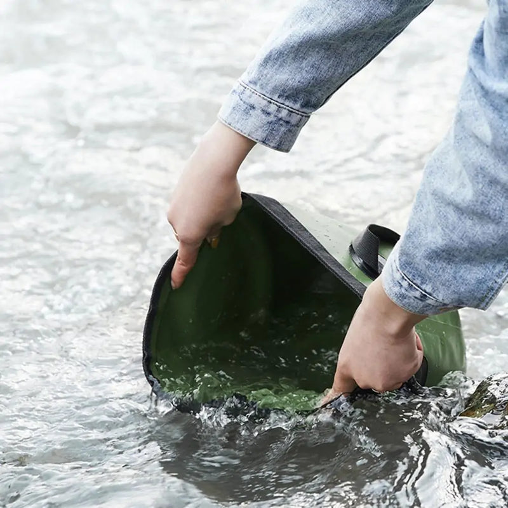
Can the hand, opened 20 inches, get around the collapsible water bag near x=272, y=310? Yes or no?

yes

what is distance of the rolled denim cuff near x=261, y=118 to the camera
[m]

1.490 meters

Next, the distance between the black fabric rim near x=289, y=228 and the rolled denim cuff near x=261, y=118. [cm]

16.3 centimeters

